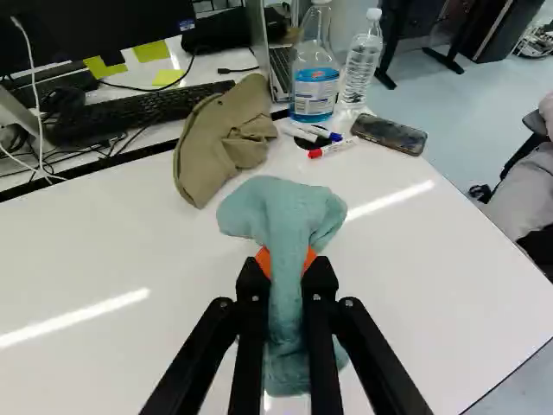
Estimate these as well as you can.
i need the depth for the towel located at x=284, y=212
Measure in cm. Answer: 13.3
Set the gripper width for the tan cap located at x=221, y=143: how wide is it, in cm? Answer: 28.2
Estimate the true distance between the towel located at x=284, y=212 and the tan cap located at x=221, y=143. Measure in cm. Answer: 34.0
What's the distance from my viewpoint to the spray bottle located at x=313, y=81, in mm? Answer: 427
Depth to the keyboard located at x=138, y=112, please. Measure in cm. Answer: 47.7
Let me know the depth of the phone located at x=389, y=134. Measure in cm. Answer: 46.9
